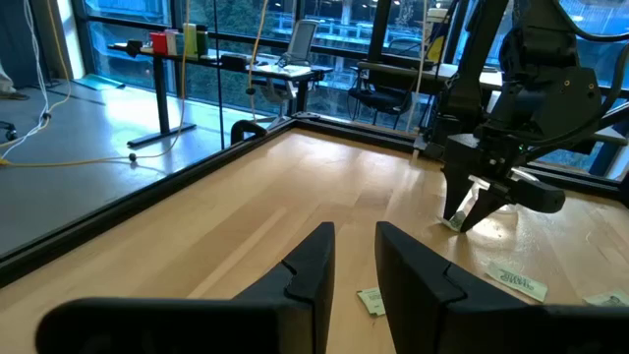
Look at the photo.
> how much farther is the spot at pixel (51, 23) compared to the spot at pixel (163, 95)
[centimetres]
70
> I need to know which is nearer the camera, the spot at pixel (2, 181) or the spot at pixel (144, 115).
spot at pixel (2, 181)
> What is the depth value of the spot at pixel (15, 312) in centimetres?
26
